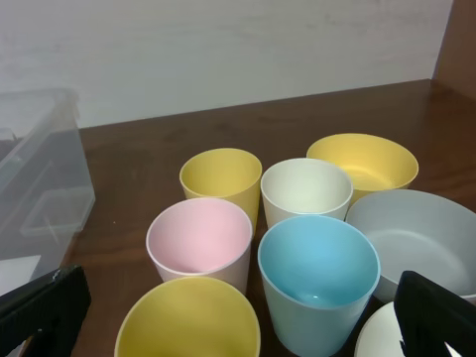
Q1. If this photo were mirrored horizontally, would the yellow cup located at (192, 318) appear to the left or right of the blue cup located at (317, 258)? Format: JSON
A1. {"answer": "right"}

Q2. If this photo were rotated a quarter turn clockwise, which part would the container located at (9, 193) end up in, bottom or top? Format: JSON
A2. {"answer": "top"}

Q3. If a spotlight crossed the photo starting at the left edge, would it light the container located at (9, 193) after or before lighting the centre? Format: JSON
A3. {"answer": "before"}

Q4. Would telling the robot to swing its gripper leftward in the camera frame send it toward it or away from it, with respect to the blue cup located at (317, 258)? Format: JSON
A4. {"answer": "away from it"}

